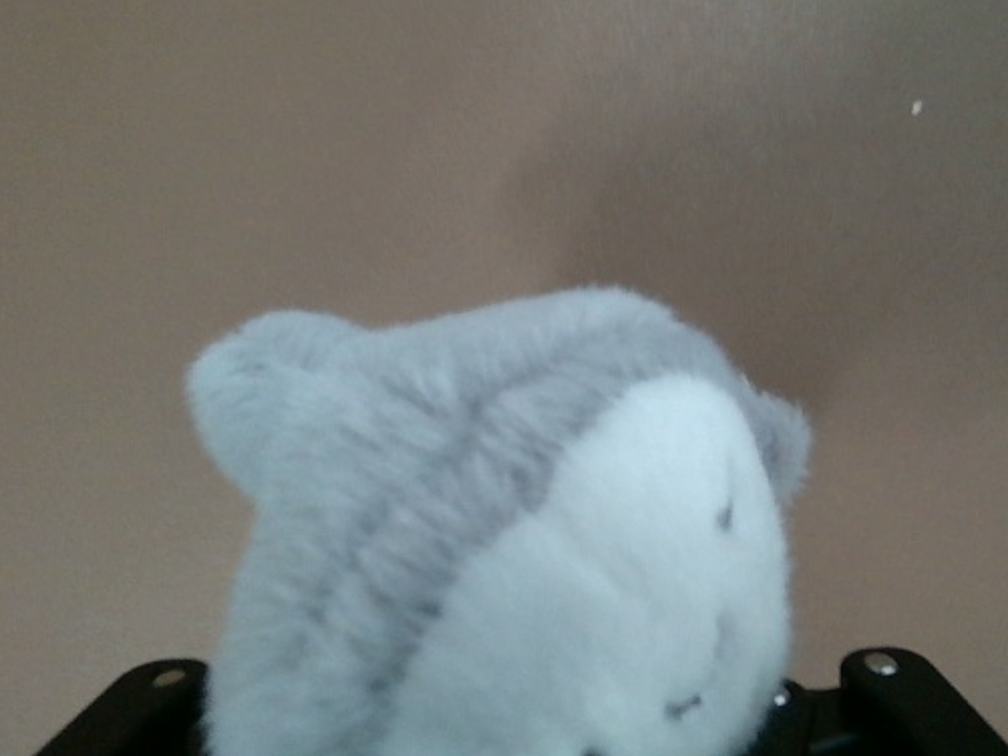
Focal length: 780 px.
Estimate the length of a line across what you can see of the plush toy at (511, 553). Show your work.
Actual size: about 6.6 cm
Endpoints: (246, 553), (785, 553)
Apparent size = 785 - 246 = 539 px
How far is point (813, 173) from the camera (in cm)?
20.5
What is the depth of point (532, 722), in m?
0.081
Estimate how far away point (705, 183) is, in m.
0.207
